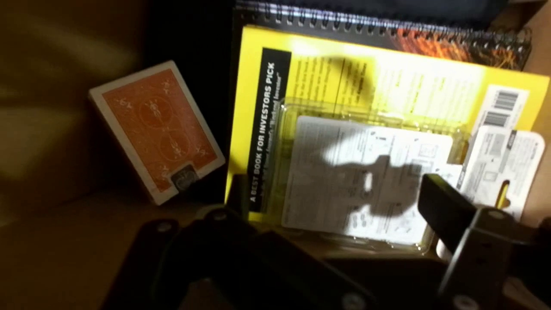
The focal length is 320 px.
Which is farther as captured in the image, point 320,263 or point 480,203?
point 480,203

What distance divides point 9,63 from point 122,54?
8.8cm

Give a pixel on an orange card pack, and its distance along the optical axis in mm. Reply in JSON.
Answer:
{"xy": [162, 129], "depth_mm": 251}

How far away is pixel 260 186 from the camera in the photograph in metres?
0.239

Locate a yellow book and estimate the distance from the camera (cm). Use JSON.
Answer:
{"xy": [322, 81], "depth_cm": 22.6}

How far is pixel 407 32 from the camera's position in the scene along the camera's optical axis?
23.1 cm

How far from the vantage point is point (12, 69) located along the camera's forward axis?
0.181m

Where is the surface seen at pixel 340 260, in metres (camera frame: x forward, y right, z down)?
(0.095, 0.019, 0.032)

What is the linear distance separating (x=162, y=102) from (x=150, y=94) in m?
0.011

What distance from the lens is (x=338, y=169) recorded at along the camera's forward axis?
23.1cm

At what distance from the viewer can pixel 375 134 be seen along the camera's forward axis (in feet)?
0.736

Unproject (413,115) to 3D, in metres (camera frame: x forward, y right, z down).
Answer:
(0.228, 0.098, -0.029)

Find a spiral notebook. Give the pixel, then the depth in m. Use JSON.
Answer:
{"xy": [456, 42], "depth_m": 0.228}

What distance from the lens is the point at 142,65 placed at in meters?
0.281

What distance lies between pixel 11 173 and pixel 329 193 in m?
0.207

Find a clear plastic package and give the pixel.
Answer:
(366, 181)

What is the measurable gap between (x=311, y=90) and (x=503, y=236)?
0.153m

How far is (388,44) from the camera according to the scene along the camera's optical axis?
0.761 ft

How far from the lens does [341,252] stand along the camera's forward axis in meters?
0.230

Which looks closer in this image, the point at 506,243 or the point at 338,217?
the point at 506,243

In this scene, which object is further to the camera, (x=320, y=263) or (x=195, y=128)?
(x=195, y=128)
